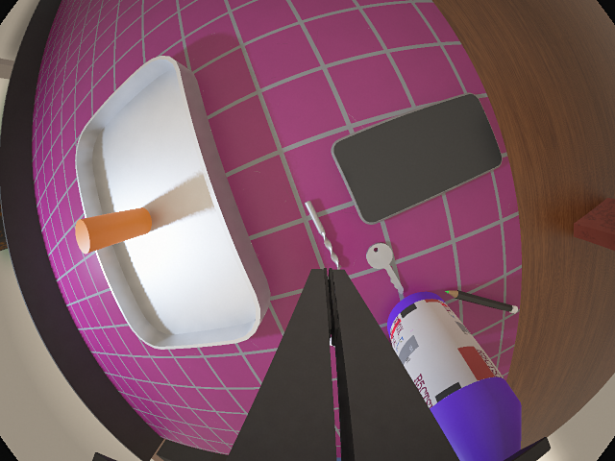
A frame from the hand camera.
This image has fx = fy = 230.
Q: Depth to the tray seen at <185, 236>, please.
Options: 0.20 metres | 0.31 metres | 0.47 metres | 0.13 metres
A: 0.20 metres
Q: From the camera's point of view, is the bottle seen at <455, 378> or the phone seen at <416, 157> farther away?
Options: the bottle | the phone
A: the phone
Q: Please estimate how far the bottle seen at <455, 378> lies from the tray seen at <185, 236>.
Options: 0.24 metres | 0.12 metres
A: 0.24 metres
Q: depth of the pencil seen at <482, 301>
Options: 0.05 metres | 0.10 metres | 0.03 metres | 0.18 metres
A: 0.18 metres
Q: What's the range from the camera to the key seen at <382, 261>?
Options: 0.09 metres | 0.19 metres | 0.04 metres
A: 0.19 metres
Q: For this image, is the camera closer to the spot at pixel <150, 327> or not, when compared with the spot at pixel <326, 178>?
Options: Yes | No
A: No
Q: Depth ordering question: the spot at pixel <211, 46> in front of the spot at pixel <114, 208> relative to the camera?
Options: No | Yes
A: Yes
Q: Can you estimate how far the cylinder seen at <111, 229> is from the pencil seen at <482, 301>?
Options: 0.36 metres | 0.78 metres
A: 0.36 metres
